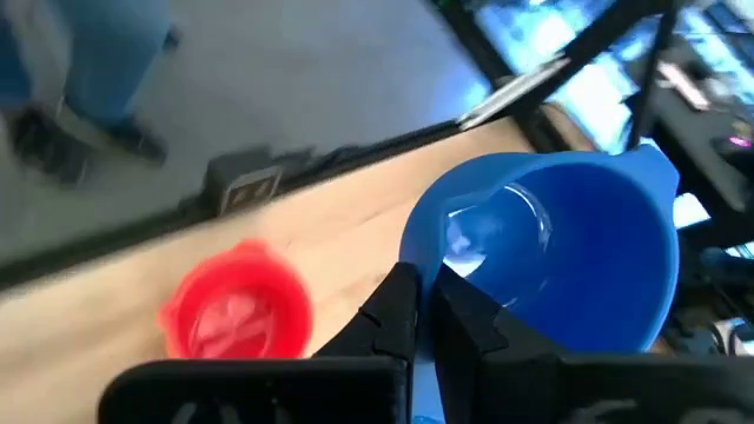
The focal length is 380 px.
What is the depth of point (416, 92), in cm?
49.7
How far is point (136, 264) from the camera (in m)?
0.260
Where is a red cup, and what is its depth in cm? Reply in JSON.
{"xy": [235, 312], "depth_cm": 26.7}
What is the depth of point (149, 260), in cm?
26.4
